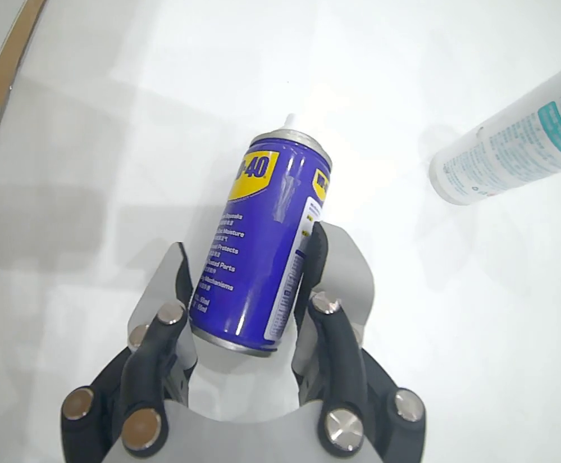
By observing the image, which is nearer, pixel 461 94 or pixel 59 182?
pixel 59 182

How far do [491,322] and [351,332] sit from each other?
0.488 feet

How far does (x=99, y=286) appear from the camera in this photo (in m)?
0.139

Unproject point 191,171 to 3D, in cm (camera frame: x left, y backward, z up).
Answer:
(5.2, -15.5, 3.3)

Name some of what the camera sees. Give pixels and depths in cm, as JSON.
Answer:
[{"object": "white bottle", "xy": [516, 155], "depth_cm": 12.6}, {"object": "blue spray can", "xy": [264, 205], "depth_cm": 10.4}]

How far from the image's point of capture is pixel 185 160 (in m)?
0.155

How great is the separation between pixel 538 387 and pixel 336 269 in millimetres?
186

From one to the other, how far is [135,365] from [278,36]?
0.200m

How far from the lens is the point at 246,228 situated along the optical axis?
0.104 metres

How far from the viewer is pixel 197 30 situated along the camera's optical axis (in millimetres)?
169

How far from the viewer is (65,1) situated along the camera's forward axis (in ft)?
0.518

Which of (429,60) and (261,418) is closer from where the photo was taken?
(261,418)

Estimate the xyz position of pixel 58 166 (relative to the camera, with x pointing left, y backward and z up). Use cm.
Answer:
(12.7, -14.4, 3.7)

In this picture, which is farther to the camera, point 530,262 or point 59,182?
point 530,262

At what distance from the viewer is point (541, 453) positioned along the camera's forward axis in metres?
0.166

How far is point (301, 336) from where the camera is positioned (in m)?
0.087

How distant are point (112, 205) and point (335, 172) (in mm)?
132

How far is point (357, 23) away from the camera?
0.615 feet
